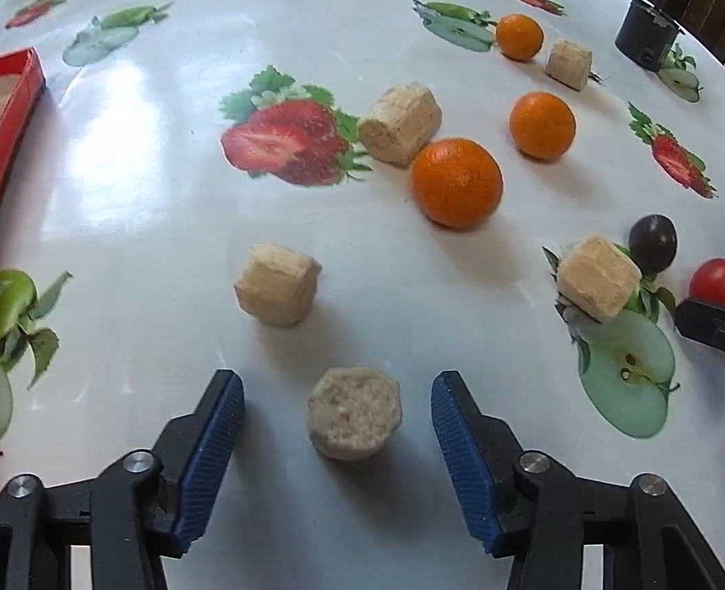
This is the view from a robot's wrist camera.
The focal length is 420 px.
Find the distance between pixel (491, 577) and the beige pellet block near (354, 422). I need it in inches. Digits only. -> 2.8
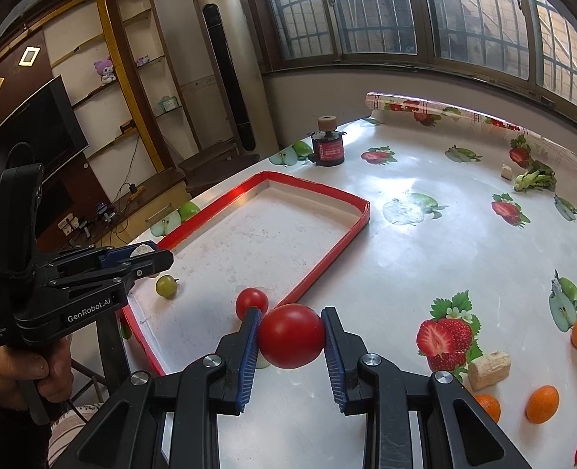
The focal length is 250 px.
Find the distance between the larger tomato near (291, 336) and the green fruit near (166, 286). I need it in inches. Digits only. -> 8.8
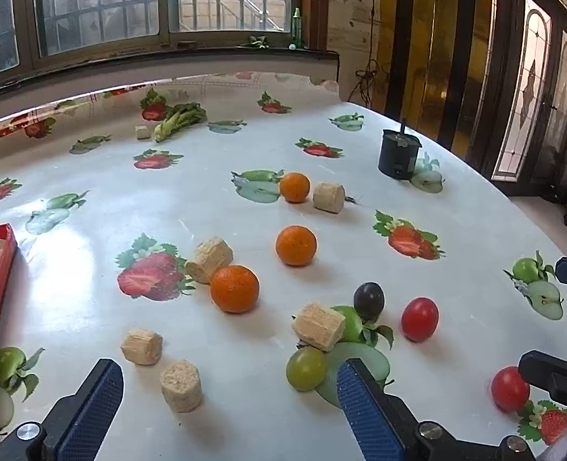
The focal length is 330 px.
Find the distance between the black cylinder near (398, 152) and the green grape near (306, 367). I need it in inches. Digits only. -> 14.8
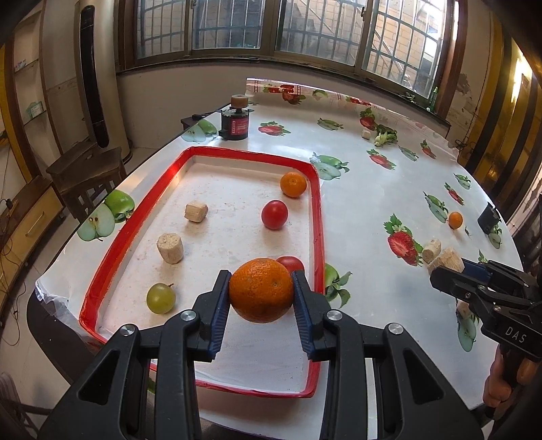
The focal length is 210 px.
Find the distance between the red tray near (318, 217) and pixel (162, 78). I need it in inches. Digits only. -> 70.5
